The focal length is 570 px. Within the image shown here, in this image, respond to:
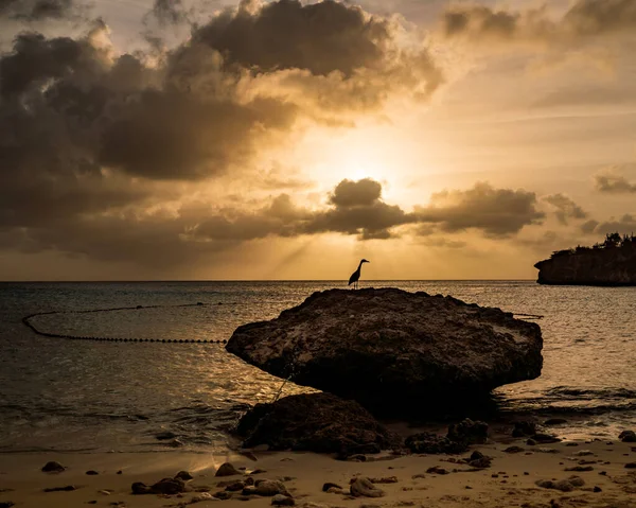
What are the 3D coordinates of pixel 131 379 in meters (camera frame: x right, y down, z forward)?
(-5.88, 3.96, 18.00)

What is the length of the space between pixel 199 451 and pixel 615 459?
6.84 metres

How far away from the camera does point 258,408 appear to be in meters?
11.3

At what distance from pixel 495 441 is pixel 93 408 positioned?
30.1 ft

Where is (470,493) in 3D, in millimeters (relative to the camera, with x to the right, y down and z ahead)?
(1844, 2905, 6902)

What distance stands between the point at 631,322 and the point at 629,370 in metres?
25.7

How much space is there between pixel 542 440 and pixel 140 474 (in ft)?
23.2

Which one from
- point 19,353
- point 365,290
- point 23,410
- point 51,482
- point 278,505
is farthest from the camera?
point 19,353

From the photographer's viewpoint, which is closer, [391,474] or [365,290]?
[391,474]

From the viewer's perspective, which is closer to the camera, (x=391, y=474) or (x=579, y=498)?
(x=579, y=498)

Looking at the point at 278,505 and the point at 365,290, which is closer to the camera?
the point at 278,505

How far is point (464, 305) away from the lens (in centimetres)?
1681

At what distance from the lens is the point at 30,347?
26766mm

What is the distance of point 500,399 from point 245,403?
22.0 feet

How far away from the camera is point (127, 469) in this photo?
28.9ft

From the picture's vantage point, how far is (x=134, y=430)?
38.2ft

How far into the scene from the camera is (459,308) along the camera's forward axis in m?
16.3

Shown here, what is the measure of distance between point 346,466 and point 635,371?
14.5 m

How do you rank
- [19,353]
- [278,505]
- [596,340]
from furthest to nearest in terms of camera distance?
[596,340] → [19,353] → [278,505]

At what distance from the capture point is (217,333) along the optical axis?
3478 centimetres

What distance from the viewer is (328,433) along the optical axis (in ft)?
32.0

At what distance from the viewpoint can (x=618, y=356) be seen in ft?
74.8

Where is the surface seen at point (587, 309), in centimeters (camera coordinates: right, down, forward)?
(2918, 596, 6156)
